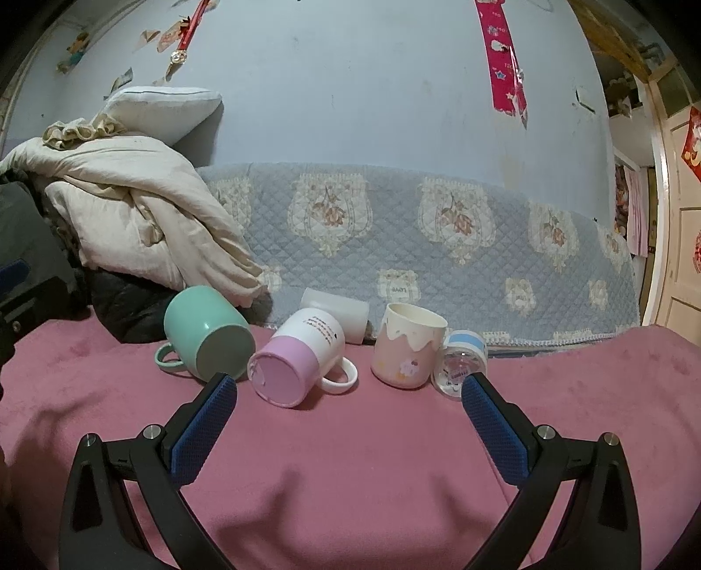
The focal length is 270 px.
To push the mint green mug at (204, 333) aside, should the gripper travel along the left or right part of the frame? Left.
After a horizontal mirror of the image, is the cream cup at (408, 347) found to the right or left of the mint green mug at (204, 333)? Left.
